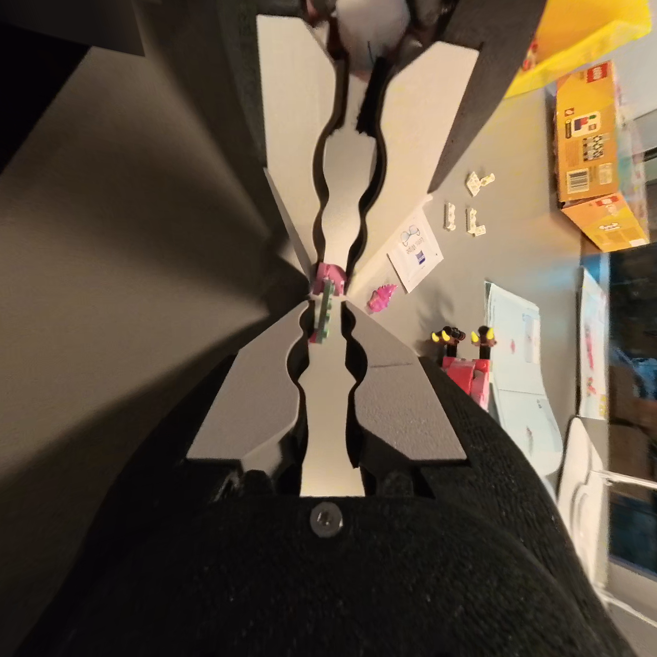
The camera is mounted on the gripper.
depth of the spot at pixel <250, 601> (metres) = 0.041
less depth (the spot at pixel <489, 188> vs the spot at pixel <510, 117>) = spot at pixel <489, 188>
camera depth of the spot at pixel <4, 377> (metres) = 0.089
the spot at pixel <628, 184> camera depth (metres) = 0.399
